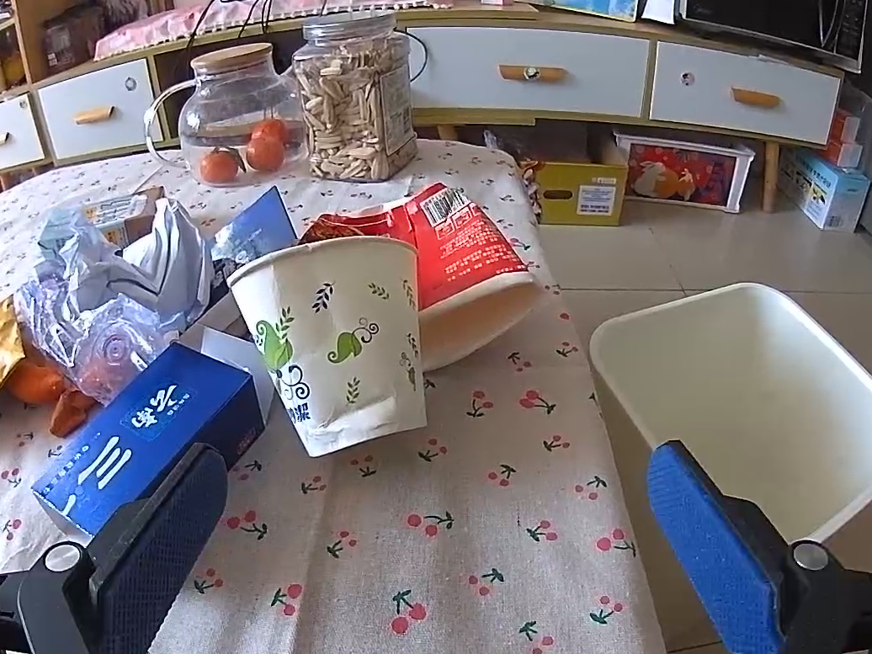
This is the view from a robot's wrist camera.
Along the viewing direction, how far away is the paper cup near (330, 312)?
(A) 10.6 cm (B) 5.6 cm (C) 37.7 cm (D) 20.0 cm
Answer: (D)
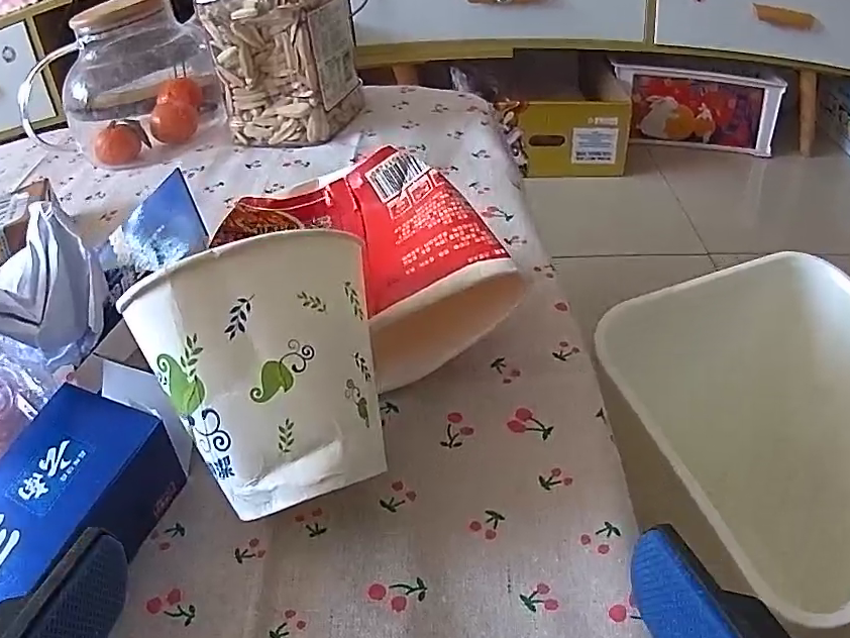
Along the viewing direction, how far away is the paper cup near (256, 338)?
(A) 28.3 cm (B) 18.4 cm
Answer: (B)
